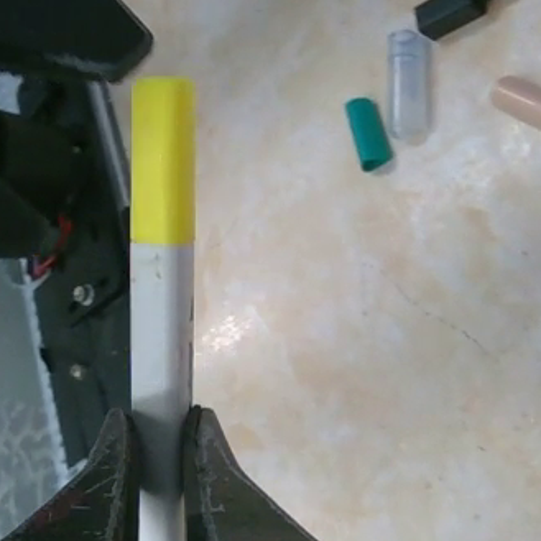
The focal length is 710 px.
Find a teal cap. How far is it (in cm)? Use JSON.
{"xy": [365, 120], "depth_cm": 30.4}
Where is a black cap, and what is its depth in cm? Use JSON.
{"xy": [453, 9], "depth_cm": 27.2}
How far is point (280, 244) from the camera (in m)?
0.347
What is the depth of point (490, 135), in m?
0.270
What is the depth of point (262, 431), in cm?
35.0
